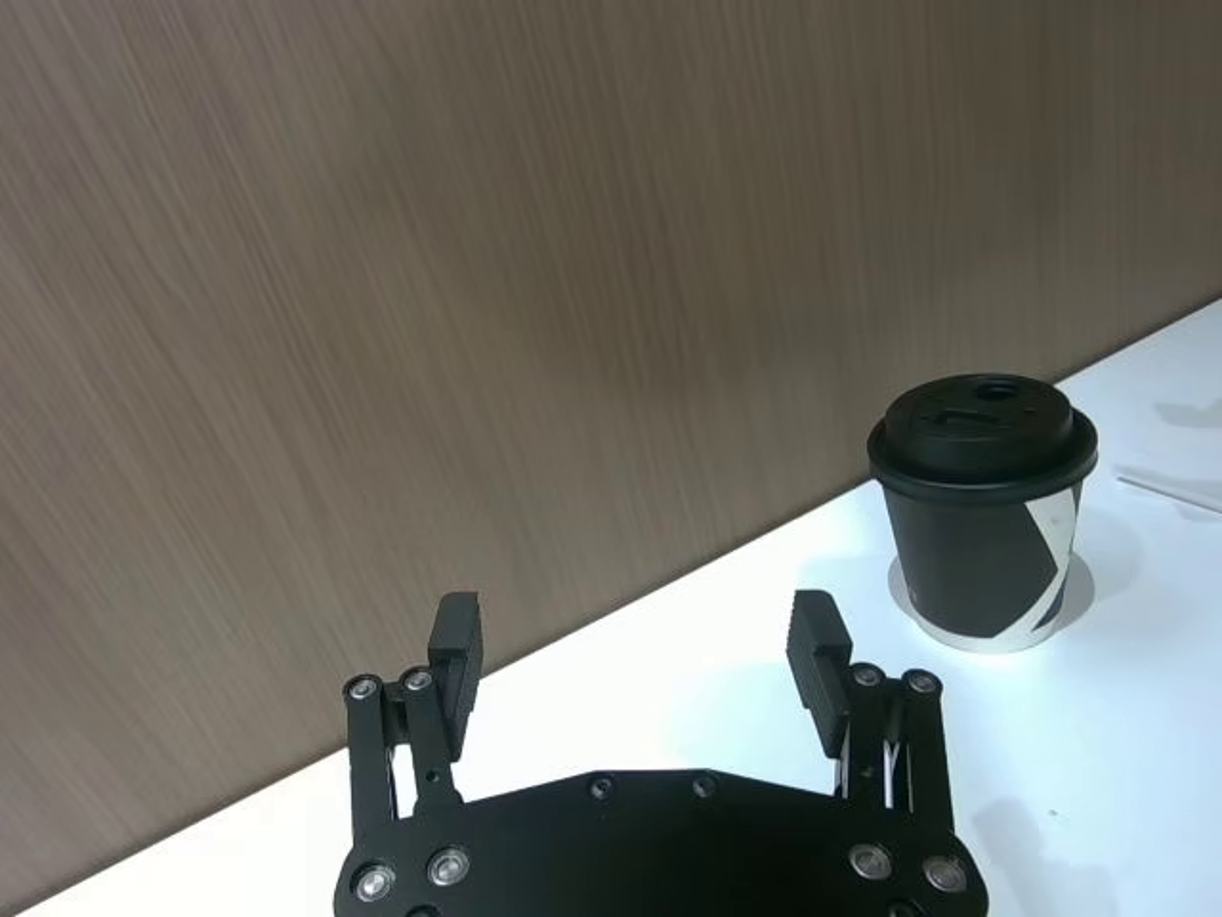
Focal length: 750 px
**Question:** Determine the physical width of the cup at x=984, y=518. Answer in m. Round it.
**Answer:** 0.08 m

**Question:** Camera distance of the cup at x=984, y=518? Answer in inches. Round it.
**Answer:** 12 in

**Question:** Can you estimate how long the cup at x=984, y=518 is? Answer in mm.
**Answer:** 122 mm

